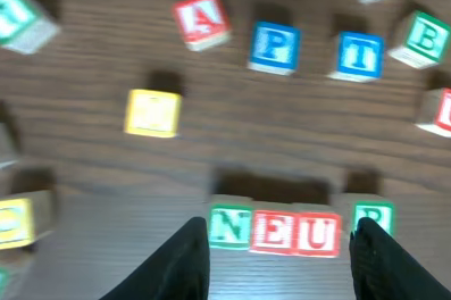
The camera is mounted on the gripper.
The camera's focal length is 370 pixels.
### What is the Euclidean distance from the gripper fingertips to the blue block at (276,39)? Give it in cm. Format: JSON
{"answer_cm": 18.1}

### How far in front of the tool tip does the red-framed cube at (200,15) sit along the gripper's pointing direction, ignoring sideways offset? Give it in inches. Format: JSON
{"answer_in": 7.2}

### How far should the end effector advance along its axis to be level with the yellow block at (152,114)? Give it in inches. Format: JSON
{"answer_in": 5.8}

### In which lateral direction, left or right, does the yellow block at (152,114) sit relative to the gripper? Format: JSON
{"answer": "left"}

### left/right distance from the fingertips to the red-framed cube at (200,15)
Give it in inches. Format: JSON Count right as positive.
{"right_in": -2.1}

